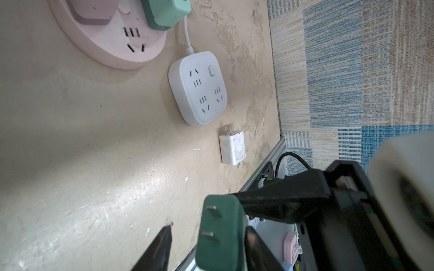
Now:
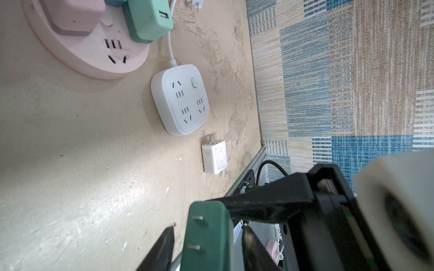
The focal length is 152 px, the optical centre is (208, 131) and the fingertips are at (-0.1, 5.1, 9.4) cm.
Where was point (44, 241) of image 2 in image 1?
[77, 223]
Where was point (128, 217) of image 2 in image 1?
[150, 204]
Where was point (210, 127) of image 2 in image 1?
[228, 117]
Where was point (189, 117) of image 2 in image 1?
[207, 106]
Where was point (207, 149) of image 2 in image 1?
[225, 140]
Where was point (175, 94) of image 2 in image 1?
[193, 83]
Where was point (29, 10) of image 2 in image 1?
[53, 1]
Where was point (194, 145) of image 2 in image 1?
[211, 136]
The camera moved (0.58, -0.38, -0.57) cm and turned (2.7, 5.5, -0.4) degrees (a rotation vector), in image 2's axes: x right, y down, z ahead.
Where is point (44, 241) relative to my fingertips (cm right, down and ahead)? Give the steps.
Match in image 1: (77, 223)
Lens distortion: small
With the camera's turn undone = (77, 223) rotated by (-2.7, -5.5, 0.4) degrees = (43, 242)
Shift in x = 43 − 44 = -1 px, too small to triangulate
Depth by eye ≈ 13.2 cm
Right of the camera ≈ -14.2 cm
Down from the camera ≈ 9.1 cm
From the fingertips = (right, down, depth) − fingertips = (-14.2, 9.1, 13.2) − (-0.1, 5.1, 9.4) = (-14.1, 4.0, 3.8) cm
Between the fingers? no
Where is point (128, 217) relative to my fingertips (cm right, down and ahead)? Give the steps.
Match in image 1: (150, 204)
Lens distortion: small
With the camera's turn undone = (150, 204) rotated by (-2.7, -5.5, 0.4) degrees = (130, 216)
Shift in x = 130 − 128 = 2 px, too small to triangulate
Depth by eye ≈ 19.1 cm
Right of the camera ≈ -10.0 cm
Down from the camera ≈ 10.2 cm
From the fingertips = (right, down, depth) − fingertips = (-10.0, 10.2, 19.1) − (-0.1, 5.1, 9.4) = (-9.9, 5.1, 9.7) cm
Between the fingers? no
